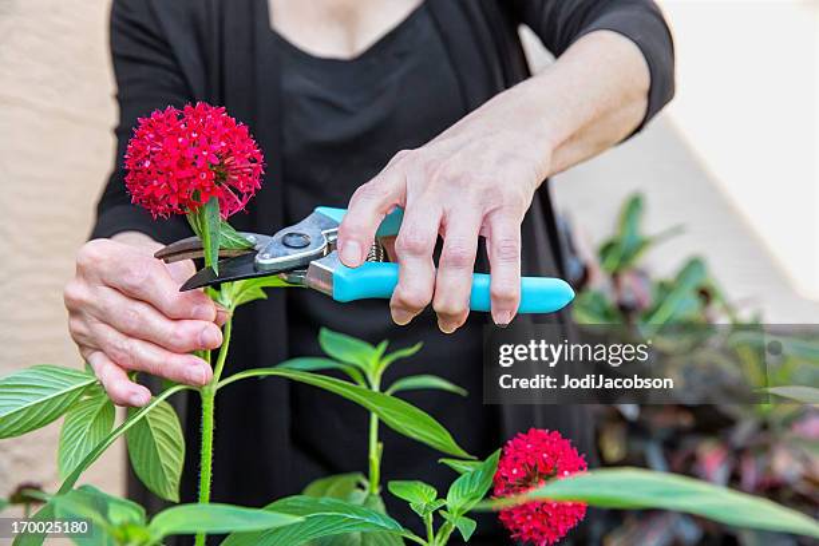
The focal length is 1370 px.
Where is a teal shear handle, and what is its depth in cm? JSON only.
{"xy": [479, 296], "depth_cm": 67.4}
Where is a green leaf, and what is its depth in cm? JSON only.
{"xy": [372, 403], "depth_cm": 63.5}
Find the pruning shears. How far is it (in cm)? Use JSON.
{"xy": [332, 275], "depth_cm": 67.9}
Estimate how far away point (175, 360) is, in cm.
66.7
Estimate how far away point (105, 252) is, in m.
0.739
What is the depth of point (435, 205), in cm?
65.9
